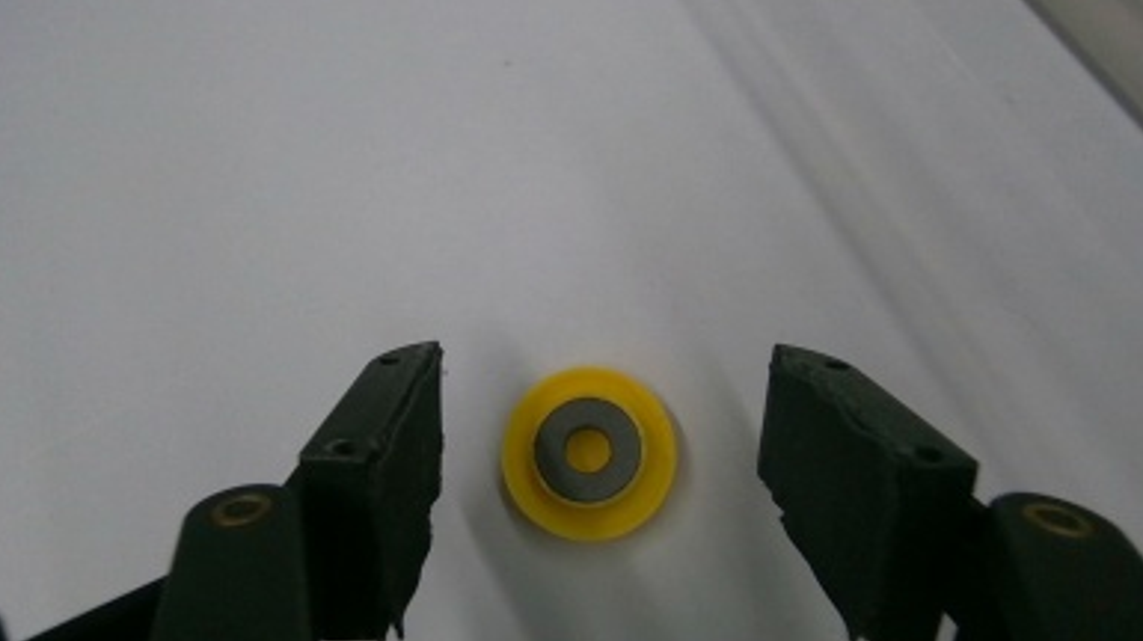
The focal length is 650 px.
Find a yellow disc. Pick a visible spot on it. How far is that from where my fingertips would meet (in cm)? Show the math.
Where the fingertips would meet: at (590, 378), depth ≈ 11.2 cm
Yellow disc: at (586, 523), depth ≈ 10.7 cm
Ahead = object depth - fingertip depth = 10.7 - 11.2 = -0.5 cm
Right of the fingertips ≈ -0.1 cm
Down from the fingertips ≈ 2.4 cm
Distance = √(ahead² + right² + down²) = √((-0.5)² + (-0.1)² + 2.4²) = 2.5 cm
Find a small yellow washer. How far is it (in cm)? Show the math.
Position in the image: (589, 437)
Opposite edges: (503, 454), (675, 454)
Span in the image = 675 - 503 = 172 px
Real span ≈ 3.0 cm
Depth = focal length × real span / span in the image = 650 × 3.0 / 172 = 11.3 cm
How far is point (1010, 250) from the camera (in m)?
0.119
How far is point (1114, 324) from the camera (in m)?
0.112
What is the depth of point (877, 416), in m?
0.072
